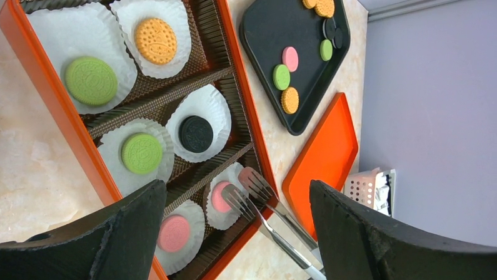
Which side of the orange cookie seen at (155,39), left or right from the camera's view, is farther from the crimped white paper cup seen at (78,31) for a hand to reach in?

right

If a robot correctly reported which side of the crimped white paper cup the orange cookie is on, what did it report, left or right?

right

